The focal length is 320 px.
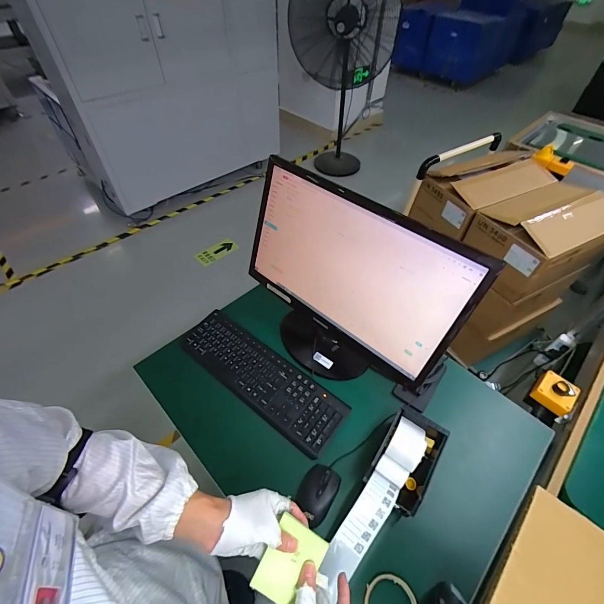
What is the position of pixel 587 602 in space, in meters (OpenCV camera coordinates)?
(0.295, 0.310, 0.330)

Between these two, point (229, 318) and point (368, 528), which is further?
point (229, 318)

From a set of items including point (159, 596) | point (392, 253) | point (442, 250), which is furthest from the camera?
point (392, 253)

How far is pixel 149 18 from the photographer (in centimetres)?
198.5

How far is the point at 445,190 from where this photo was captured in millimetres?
1225

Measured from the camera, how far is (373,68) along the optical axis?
2.305m

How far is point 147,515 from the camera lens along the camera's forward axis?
38.8 centimetres

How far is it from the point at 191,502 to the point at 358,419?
1.325 feet

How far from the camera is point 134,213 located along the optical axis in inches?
99.76

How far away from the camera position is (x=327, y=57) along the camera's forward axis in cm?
218.0

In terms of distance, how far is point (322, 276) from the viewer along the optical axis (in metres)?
0.729

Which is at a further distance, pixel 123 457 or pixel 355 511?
pixel 355 511

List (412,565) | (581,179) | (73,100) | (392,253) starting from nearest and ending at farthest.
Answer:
(392,253)
(412,565)
(581,179)
(73,100)

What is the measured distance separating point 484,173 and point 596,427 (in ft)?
3.139

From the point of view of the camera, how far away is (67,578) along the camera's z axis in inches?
11.62

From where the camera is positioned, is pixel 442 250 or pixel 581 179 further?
pixel 581 179

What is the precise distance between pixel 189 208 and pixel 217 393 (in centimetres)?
229.9

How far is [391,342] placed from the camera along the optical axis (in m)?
0.656

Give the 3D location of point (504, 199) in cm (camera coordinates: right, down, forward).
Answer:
(75.3, -38.0, 118.9)

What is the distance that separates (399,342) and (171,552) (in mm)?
521

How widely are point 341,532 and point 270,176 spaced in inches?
28.42

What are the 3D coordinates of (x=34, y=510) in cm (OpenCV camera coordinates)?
(-23.4, 18.2, 28.0)

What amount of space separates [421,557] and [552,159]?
5.025ft
